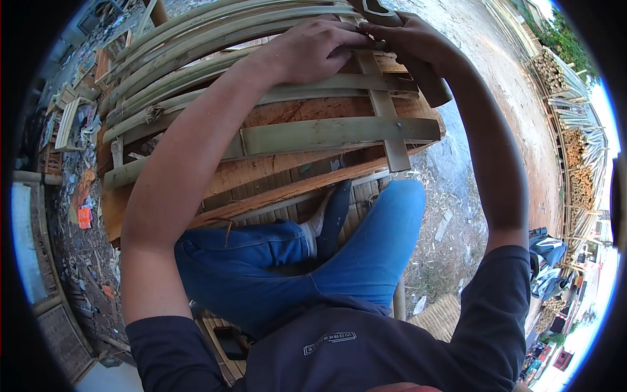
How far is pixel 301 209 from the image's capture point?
23.17 inches

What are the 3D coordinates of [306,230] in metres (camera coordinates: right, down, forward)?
(-0.034, 0.076, 0.536)

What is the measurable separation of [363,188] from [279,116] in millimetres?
427

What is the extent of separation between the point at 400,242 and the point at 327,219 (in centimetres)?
20.1

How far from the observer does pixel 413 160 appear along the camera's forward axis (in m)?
1.33

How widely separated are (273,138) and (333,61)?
0.379 feet

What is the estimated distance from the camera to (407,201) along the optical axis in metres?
0.52

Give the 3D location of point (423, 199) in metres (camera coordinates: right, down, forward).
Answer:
(0.315, -0.009, 0.550)

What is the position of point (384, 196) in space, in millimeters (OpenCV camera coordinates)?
(184, -16, 547)

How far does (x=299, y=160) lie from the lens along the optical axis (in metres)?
0.23

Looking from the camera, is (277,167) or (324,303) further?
(324,303)

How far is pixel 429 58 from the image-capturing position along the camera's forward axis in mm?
174

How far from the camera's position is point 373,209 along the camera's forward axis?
543 mm

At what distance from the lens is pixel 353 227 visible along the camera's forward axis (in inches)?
23.79

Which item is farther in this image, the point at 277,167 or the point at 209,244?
the point at 209,244

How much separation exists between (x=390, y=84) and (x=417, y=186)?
0.41 metres

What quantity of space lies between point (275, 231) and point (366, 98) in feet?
1.31

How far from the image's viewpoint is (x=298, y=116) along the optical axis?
0.763 ft

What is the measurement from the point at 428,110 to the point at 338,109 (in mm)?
151

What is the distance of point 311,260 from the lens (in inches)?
21.07
